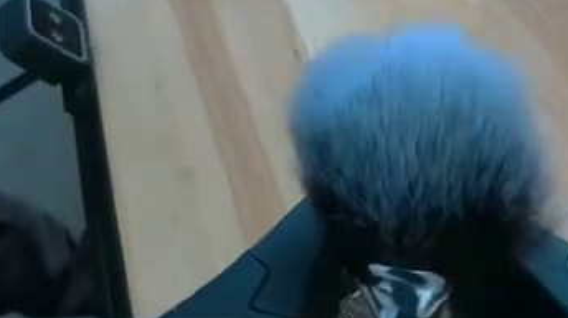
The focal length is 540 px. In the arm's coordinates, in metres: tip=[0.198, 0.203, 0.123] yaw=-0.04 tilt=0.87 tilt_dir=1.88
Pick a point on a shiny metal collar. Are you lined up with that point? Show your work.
Shiny metal collar: pixel (387, 303)
Where the gripper would land, going straight down: (401, 209)
Offset right in the picture ≈ 0.004 m
Offset up in the picture ≈ -0.021 m
Picture right, in the arm's axes = (cos(yaw), sin(yaw)) = (cos(-0.04), sin(-0.04)) = (0.999, -0.040)
Picture up, in the arm's axes = (-sin(yaw), cos(yaw)) = (0.040, 0.999)
Move = offset right * picture right + offset up * picture up = 0.004 * (0.999, -0.040) + (-0.021) * (0.040, 0.999) = (0.003, -0.021) m
Goal = tip + move = (0.198, 0.203) + (0.003, -0.021) = (0.201, 0.182) m
Distance to move = sqrt(0.003^2 + (-0.021)^2) = 0.021 m
Lined up (within 0.02 m)? 0.021 >= 0.02, so no
